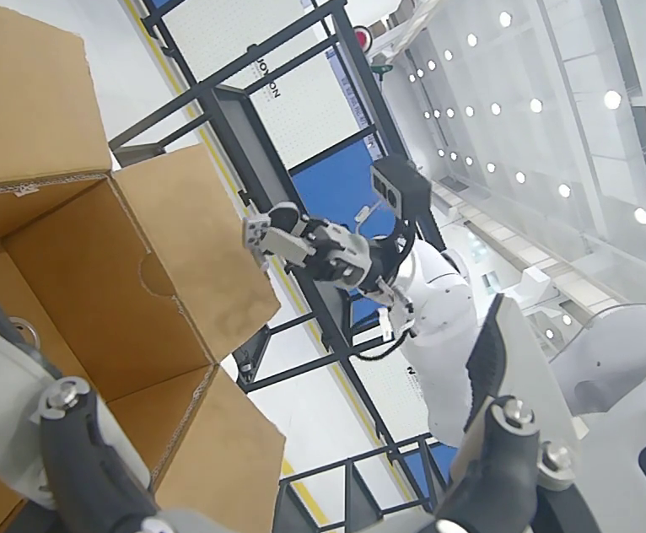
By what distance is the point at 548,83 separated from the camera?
5.291 metres

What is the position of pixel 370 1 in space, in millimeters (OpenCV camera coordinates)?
(536, -2975, 4580)

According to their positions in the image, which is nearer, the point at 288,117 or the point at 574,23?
the point at 288,117

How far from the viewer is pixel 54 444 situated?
76mm

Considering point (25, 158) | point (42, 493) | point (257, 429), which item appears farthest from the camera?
point (257, 429)

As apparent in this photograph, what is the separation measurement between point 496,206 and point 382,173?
7083mm

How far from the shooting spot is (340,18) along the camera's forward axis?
2.764 ft

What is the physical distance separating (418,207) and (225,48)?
2906 mm

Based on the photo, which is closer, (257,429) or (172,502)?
(172,502)

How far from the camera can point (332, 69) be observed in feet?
9.270

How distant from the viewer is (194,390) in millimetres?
383

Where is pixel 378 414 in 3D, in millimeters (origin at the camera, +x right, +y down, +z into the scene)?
(472, 1264, 3436)

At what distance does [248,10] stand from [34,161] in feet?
9.691

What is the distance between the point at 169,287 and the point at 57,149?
166mm

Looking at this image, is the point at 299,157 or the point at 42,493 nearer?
the point at 42,493

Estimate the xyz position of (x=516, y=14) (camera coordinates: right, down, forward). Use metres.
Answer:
(2.426, -3.151, 5.155)

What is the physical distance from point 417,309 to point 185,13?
3053 mm

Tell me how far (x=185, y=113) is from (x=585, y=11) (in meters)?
4.479

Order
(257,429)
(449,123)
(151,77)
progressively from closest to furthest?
(257,429)
(151,77)
(449,123)

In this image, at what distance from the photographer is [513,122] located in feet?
20.112

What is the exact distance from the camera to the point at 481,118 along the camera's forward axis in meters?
6.608

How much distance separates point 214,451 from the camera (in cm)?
34.9

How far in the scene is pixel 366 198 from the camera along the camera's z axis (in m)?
3.108
